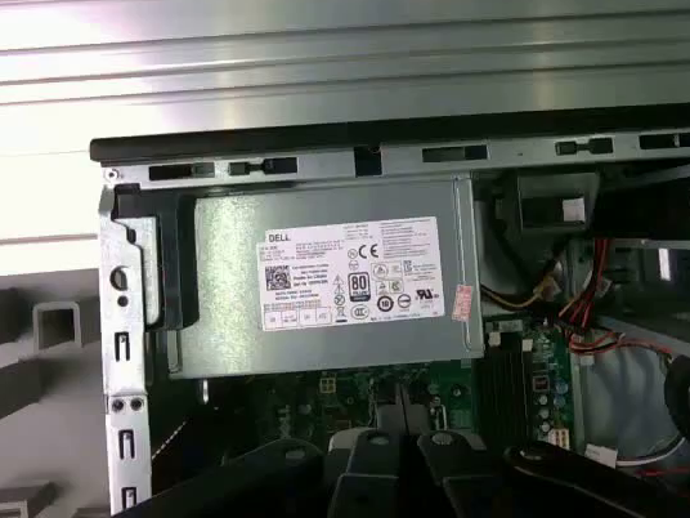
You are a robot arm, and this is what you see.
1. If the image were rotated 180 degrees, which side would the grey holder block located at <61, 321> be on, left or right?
right
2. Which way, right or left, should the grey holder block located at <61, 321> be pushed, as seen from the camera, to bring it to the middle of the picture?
right
